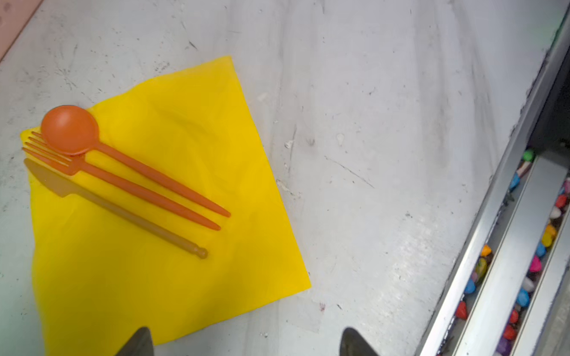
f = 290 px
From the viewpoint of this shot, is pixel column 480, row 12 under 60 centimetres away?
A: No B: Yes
B: Yes
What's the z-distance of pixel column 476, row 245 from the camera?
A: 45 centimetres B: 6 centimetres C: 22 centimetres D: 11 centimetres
C: 22 centimetres
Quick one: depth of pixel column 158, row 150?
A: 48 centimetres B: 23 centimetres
B: 23 centimetres
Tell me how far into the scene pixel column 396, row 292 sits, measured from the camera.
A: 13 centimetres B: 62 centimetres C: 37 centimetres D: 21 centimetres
D: 21 centimetres
